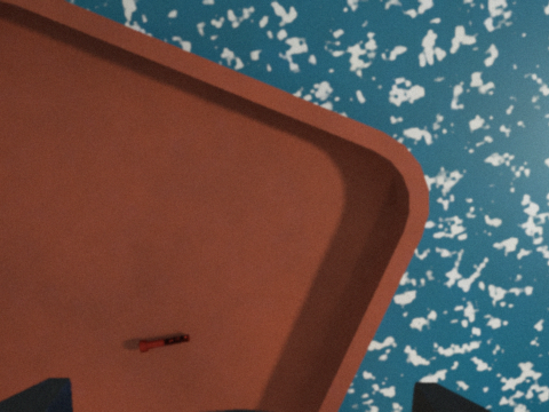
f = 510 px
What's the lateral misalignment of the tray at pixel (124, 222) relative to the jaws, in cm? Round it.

Roughly 4 cm left for the tray at pixel (124, 222).

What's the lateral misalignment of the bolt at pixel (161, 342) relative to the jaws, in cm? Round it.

Roughly 3 cm left for the bolt at pixel (161, 342).

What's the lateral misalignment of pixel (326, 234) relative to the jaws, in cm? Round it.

Roughly 3 cm right for pixel (326, 234).

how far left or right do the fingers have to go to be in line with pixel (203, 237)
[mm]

About 15 mm left, I think.

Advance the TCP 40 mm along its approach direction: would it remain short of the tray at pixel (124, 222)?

Yes

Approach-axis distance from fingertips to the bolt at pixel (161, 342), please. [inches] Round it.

The bolt at pixel (161, 342) is 3 in ahead.

